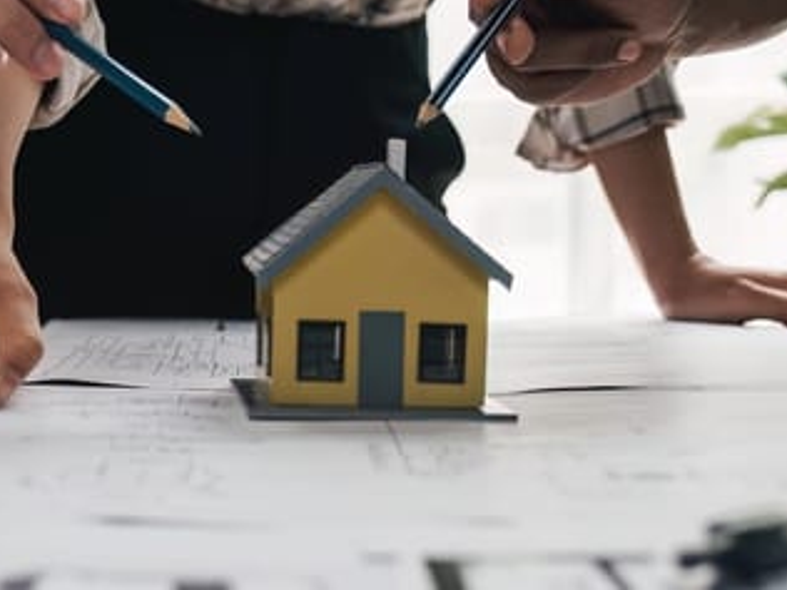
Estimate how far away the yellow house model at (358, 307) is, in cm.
63.9
